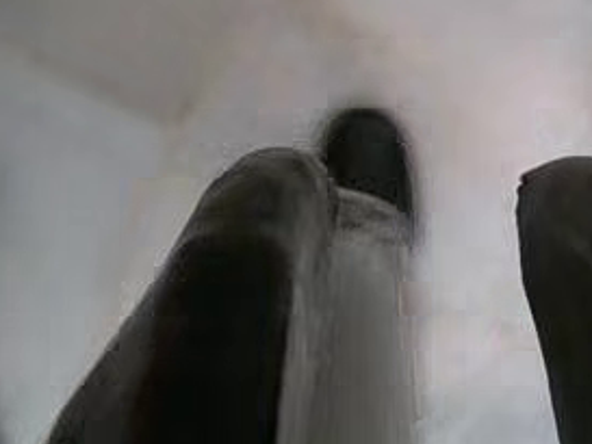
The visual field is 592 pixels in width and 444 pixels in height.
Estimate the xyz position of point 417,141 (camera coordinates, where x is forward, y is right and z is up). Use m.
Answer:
(0.644, 0.090, 0.060)

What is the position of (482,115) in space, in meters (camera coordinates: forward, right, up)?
(0.638, 0.138, 0.079)

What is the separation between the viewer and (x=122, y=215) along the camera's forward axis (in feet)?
2.176

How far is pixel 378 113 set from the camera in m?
0.639

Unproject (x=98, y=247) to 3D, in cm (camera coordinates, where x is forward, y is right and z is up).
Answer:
(66.9, -14.4, -1.7)

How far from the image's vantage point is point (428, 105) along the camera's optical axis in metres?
0.639

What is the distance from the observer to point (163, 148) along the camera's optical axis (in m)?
0.653

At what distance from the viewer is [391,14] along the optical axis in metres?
0.629

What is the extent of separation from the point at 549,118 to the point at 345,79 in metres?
0.155

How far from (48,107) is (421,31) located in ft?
0.907

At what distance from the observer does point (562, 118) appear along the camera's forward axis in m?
0.636

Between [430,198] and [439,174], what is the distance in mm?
19

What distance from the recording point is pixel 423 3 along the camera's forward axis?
0.627 m

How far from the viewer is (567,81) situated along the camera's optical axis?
2.070ft

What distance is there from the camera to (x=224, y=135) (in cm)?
64.9
